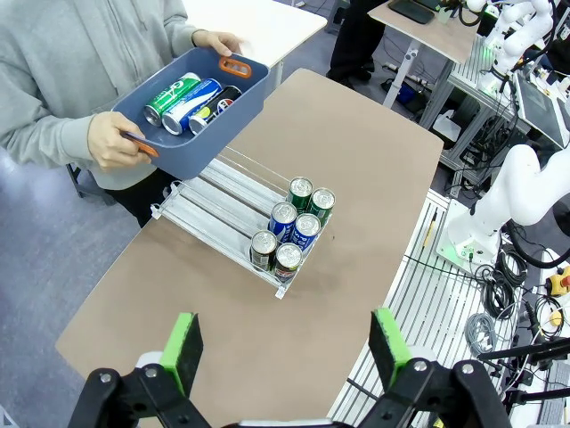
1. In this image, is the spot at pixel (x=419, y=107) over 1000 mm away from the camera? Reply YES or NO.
YES
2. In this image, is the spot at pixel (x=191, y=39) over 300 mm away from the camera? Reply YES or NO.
YES
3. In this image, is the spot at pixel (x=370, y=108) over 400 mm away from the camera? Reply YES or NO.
YES
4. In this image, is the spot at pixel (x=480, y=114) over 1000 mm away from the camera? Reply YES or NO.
YES
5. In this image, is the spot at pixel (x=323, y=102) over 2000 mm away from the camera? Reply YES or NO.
NO
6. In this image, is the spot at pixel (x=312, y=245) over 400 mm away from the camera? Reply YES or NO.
YES
